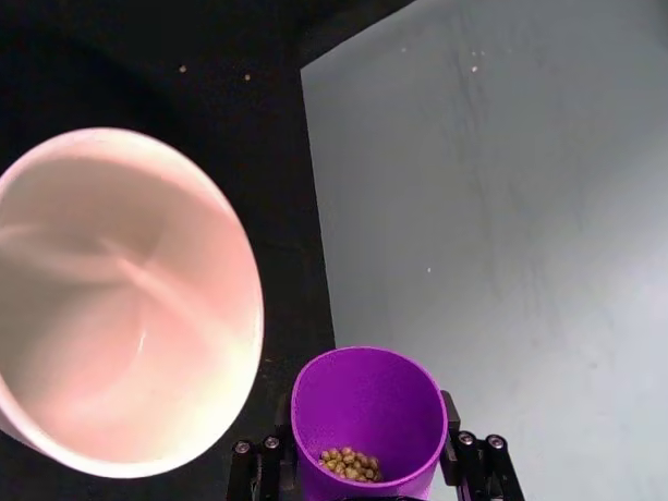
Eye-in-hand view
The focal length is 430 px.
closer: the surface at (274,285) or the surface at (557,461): The surface at (274,285)
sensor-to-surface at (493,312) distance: 0.664 meters
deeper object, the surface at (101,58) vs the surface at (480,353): The surface at (480,353)
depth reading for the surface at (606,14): 0.642 meters
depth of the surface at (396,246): 0.750 meters
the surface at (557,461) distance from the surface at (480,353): 0.177 meters
